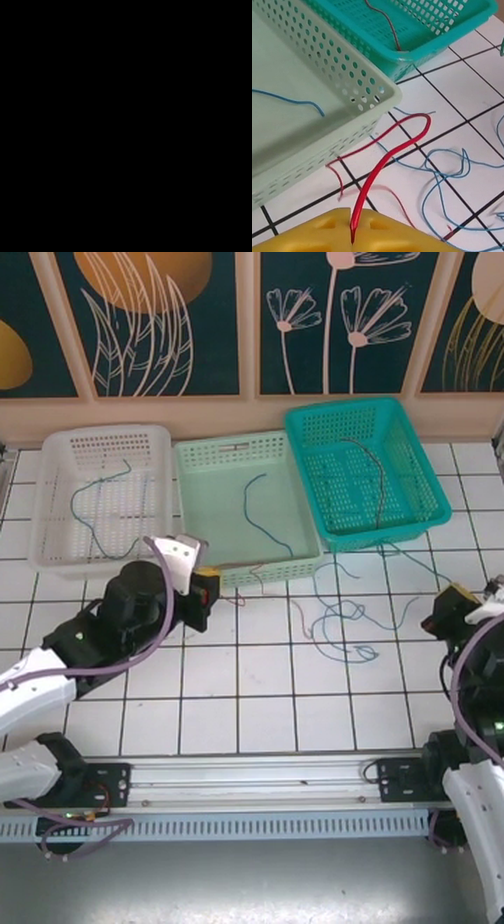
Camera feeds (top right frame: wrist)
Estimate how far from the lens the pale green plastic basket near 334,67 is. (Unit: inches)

About 15.6 inches.

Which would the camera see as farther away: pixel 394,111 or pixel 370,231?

Pixel 394,111.

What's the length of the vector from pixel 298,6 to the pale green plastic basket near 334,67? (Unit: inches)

About 3.6 inches.

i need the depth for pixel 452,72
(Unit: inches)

About 20.6 inches.

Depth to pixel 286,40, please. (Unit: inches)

About 17.6 inches.

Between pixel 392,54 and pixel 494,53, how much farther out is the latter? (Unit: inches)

About 10.2 inches.

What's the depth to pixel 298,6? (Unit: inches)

About 15.5 inches.

